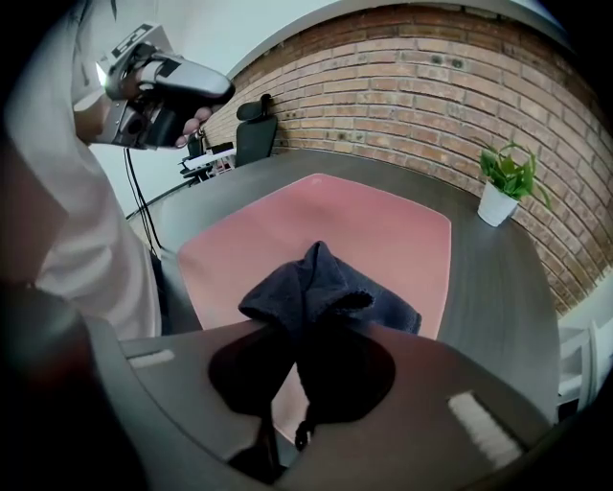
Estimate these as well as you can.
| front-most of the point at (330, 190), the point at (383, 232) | point at (383, 232) |
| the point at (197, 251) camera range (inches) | 9.1 |
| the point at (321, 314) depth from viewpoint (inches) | 3.6 |
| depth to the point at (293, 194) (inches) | 14.1 |
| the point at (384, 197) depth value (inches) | 12.7 |
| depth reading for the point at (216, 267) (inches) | 8.1 |
